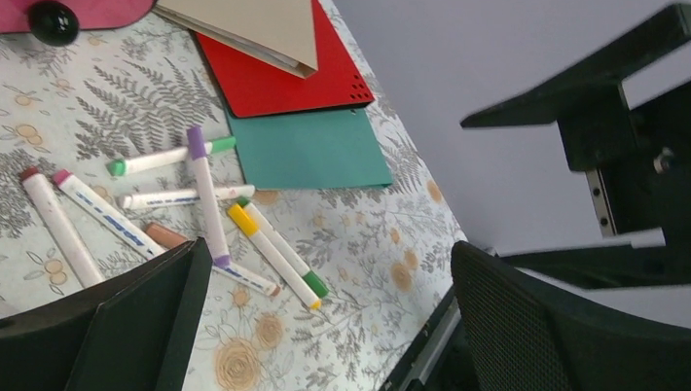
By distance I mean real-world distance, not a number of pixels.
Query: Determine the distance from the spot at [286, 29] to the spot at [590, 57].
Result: Straight line: 34.3 cm.
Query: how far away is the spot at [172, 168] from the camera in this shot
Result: Its depth is about 34.5 cm.
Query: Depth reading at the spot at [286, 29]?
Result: 48.6 cm, roughly.
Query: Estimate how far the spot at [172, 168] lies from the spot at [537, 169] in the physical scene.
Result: About 59.2 cm.
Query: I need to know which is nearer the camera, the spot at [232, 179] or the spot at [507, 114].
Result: The spot at [507, 114] is closest.
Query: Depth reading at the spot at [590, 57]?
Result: The spot at [590, 57] sits about 23.9 cm away.
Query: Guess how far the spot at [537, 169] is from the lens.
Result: Maybe 70.8 cm.
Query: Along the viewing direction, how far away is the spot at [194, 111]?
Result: Looks like 38.8 cm.
